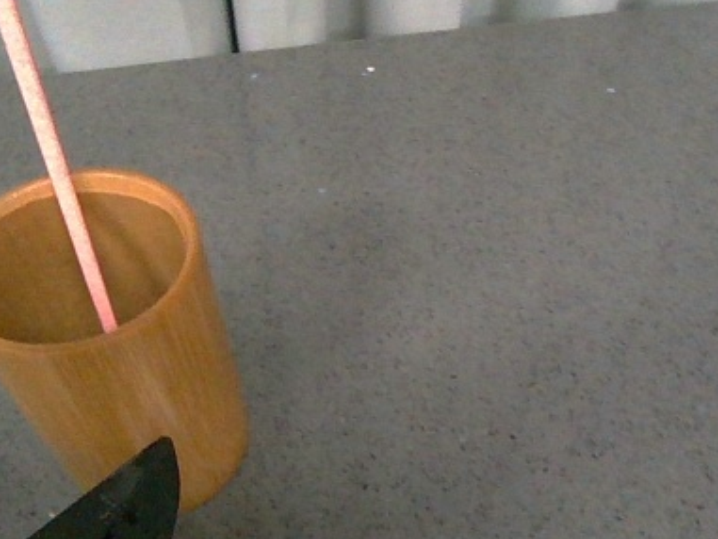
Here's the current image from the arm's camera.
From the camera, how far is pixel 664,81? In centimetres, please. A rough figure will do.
53 centimetres.

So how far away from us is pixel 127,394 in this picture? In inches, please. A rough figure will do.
10 inches.

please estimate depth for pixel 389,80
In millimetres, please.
529 millimetres.

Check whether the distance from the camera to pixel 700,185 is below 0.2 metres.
No.

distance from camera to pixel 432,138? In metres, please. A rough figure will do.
0.49 metres.

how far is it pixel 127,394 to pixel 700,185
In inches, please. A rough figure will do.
15 inches.

